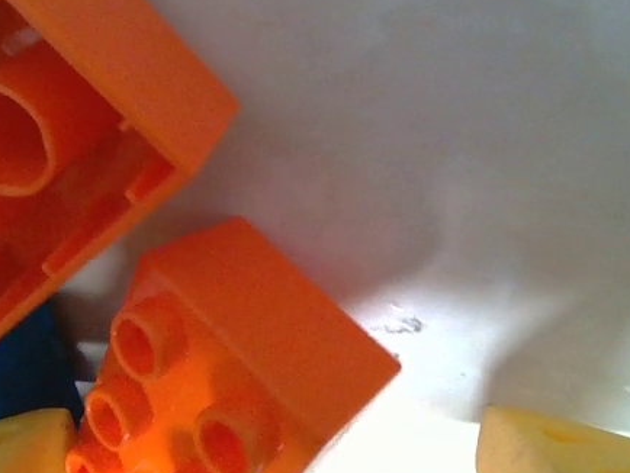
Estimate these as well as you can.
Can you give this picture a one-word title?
Bricks

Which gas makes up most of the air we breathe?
Nitrogen

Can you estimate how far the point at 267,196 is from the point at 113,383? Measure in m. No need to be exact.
0.03

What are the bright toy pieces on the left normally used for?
They are snapped together to build things during play.

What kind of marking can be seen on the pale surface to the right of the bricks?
A small dark scuff

